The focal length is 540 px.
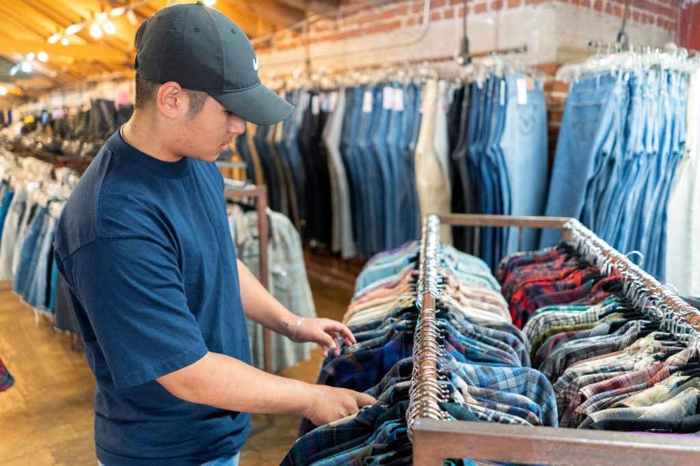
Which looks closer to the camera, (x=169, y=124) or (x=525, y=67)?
(x=169, y=124)

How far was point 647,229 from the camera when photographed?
2838mm

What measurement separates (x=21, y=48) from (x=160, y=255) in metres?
1.40

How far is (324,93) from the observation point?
14.0 feet

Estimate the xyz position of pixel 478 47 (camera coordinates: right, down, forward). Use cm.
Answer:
(85, -122, 355)

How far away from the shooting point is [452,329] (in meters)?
1.27

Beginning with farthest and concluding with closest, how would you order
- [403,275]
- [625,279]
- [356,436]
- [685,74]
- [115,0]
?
[115,0] → [685,74] → [403,275] → [625,279] → [356,436]

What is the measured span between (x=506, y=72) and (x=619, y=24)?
1068 mm

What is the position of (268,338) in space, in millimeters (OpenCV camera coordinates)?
(-415, 541, 2760)

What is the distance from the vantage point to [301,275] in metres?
2.94

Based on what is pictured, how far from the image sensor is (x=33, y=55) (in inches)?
77.7

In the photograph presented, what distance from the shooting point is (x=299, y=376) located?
3.19 m

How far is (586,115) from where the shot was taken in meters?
2.79

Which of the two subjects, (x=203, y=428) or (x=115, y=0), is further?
(x=115, y=0)

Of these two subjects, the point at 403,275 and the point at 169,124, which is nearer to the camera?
the point at 169,124

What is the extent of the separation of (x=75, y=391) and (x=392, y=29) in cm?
329

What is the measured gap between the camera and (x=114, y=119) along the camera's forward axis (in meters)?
3.09

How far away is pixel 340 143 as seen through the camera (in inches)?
157

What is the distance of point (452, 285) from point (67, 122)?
9.18 feet

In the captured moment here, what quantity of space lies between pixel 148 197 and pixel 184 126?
6.2 inches

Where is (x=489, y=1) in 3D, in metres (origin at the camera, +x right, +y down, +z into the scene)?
(0.89, -1.48, 3.43)

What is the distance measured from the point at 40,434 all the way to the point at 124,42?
2472 mm

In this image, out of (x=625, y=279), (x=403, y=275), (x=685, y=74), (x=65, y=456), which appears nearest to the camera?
(x=625, y=279)
